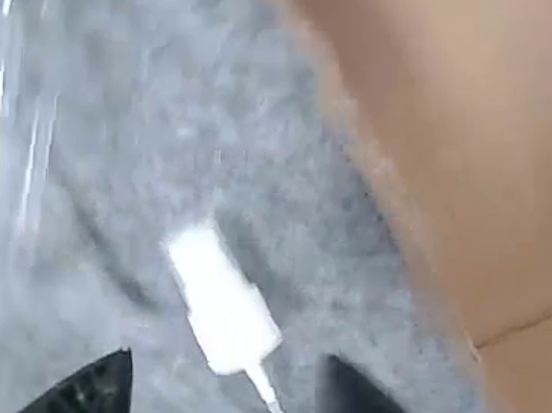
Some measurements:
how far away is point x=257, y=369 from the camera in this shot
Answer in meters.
~0.221 meters

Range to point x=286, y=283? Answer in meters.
~0.214 meters

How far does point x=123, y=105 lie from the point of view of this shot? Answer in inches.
~7.5 inches

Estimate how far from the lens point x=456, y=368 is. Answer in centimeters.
~23.1 centimeters

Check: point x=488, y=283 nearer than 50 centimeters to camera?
Yes

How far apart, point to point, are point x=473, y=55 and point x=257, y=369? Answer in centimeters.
~11.2 centimeters

